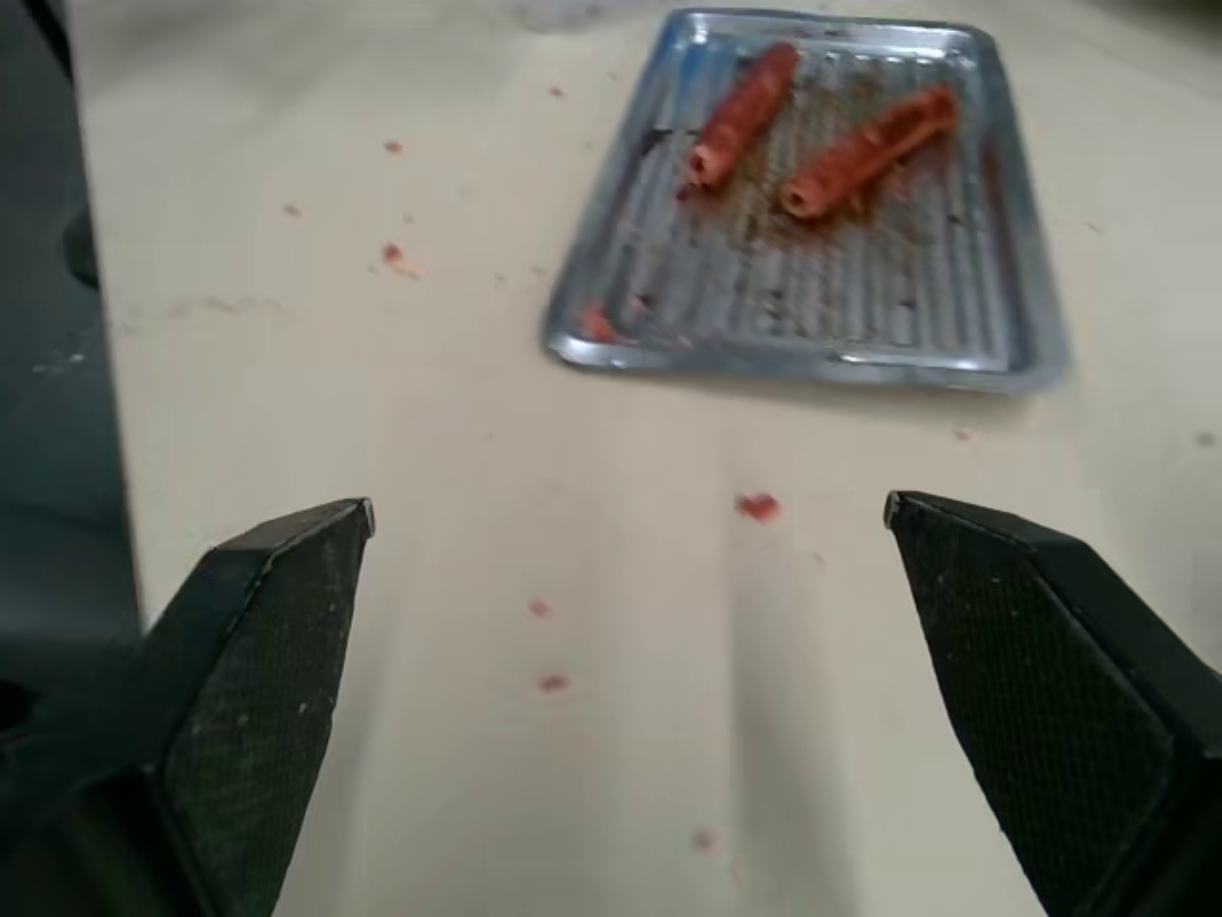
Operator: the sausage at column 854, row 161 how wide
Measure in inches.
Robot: 0.7
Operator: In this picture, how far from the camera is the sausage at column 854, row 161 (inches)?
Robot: 10.0
